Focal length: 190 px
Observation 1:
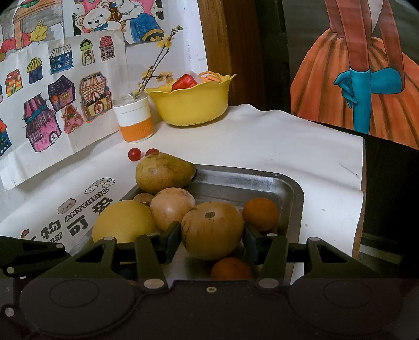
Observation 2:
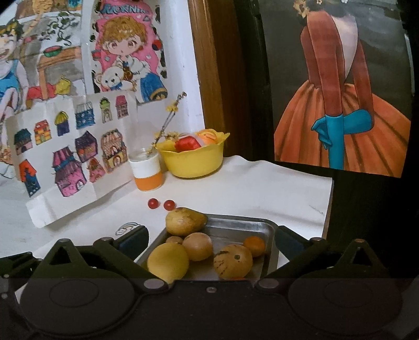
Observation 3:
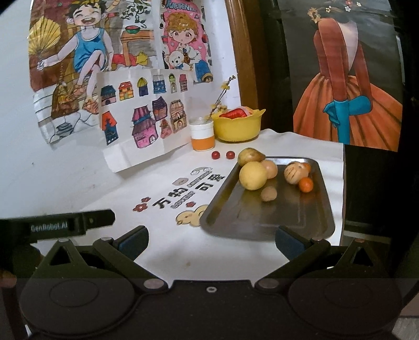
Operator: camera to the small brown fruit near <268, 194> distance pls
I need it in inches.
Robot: 13.2 inches
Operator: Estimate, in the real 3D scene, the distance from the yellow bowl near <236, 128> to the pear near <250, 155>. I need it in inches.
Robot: 8.7 inches
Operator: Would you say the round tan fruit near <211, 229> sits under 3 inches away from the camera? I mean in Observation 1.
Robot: no
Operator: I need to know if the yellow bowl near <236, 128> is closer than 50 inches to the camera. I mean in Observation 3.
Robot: yes
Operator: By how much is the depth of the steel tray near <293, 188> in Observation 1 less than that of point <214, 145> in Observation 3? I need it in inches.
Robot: 18.8 inches
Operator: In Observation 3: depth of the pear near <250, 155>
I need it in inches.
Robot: 17.8 inches
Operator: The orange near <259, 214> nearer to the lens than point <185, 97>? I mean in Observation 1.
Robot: yes
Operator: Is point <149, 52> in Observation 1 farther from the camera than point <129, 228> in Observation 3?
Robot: yes
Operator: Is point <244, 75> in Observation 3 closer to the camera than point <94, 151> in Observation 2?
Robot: no
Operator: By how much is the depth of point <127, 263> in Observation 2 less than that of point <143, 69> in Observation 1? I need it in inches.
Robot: 14.2 inches
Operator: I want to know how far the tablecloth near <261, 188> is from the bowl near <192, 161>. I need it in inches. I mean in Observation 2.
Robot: 7.3 inches
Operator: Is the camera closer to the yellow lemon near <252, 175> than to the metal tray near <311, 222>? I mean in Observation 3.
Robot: no
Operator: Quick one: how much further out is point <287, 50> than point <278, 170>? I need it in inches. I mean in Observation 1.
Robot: 10.4 inches
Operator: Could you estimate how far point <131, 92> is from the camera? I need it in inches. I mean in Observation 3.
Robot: 17.4 inches
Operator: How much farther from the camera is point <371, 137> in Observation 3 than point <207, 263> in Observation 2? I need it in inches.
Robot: 16.6 inches
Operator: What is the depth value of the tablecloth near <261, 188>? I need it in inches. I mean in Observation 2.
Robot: 18.3 inches
